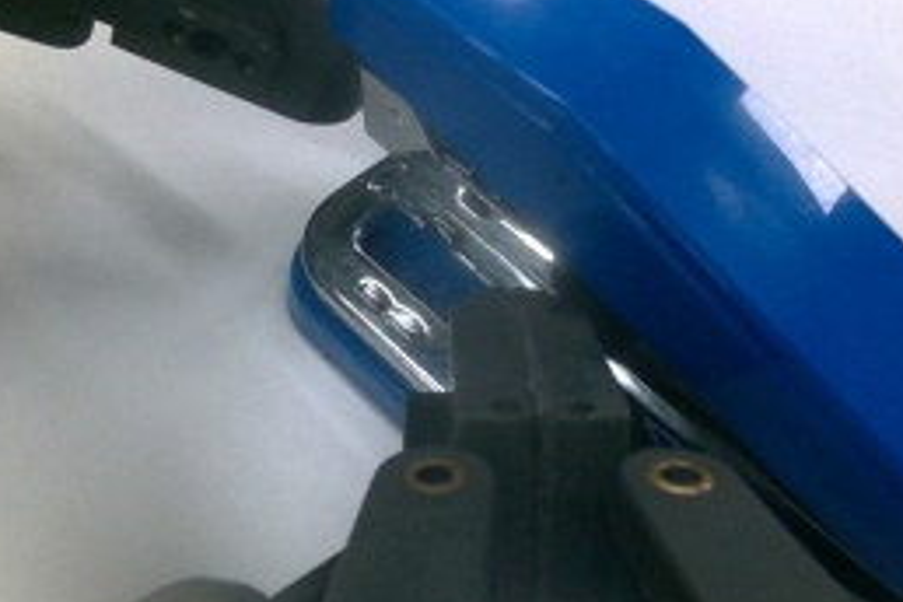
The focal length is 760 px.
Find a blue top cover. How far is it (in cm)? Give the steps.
Location: (610, 131)
Edges: (656, 345), (832, 170)
Apparent size = √((832 - 656)² + (345 - 170)²) = 248 px
Actual size ≈ 2.7 cm
Distance from the camera = focal length × actual size / apparent size = 760 × 2.7 / 248 = 8.3 cm
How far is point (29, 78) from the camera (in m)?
0.180
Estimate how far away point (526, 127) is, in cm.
8.5
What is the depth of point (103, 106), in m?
0.172
